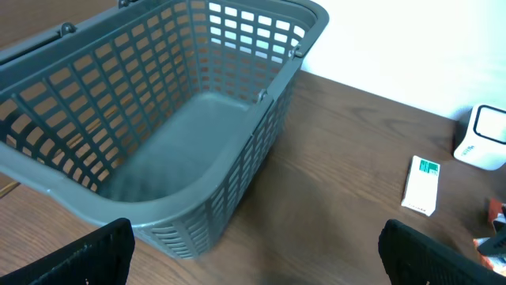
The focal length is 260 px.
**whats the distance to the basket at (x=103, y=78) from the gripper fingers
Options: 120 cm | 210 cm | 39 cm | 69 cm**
39 cm

